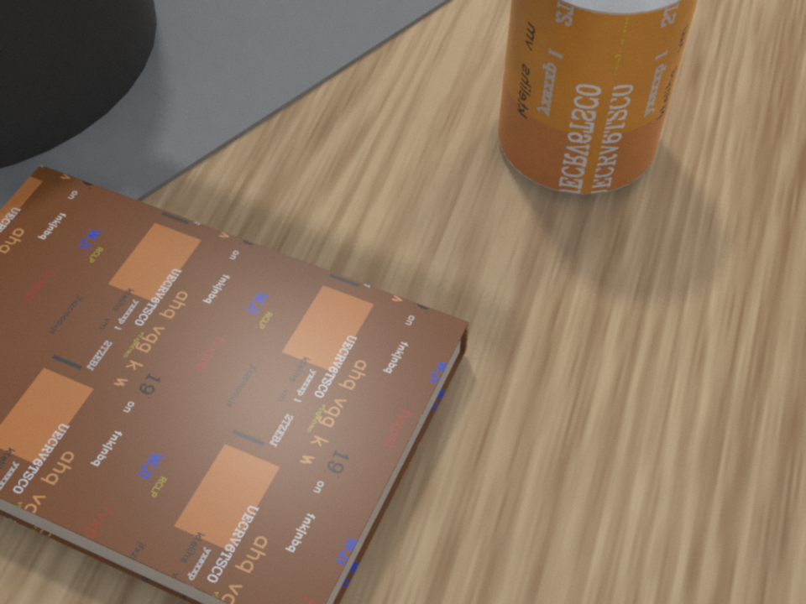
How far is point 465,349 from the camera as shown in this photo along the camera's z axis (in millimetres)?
437

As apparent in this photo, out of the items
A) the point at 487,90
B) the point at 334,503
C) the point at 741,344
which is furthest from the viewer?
the point at 487,90

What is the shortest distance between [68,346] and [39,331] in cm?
1.4

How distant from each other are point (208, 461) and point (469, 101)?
0.763ft

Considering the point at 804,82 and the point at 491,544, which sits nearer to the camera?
the point at 491,544

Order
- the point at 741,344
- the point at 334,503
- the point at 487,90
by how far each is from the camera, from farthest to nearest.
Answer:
the point at 487,90, the point at 741,344, the point at 334,503

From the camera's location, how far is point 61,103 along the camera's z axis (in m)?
0.49

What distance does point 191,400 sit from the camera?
0.40 m

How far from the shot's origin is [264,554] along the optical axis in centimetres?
36.6

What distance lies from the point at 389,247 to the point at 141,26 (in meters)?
0.17

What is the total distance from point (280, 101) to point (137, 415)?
0.628 ft

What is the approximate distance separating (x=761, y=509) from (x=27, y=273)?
0.981ft

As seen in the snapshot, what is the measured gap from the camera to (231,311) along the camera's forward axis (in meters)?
0.42

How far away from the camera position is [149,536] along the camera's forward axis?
37.0cm

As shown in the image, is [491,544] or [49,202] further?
[49,202]

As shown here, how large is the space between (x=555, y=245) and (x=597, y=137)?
5.0 cm

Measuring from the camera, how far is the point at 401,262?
470 mm

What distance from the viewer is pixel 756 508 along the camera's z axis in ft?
1.32

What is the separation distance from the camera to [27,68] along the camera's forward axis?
1.524ft

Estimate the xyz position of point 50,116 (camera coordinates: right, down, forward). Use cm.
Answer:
(-15.9, -8.4, 49.1)

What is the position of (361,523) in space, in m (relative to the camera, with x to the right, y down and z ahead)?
(-0.014, 0.076, 0.373)

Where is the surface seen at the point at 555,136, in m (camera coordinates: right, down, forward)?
(0.065, -0.071, 0.463)

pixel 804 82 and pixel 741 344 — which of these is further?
pixel 804 82
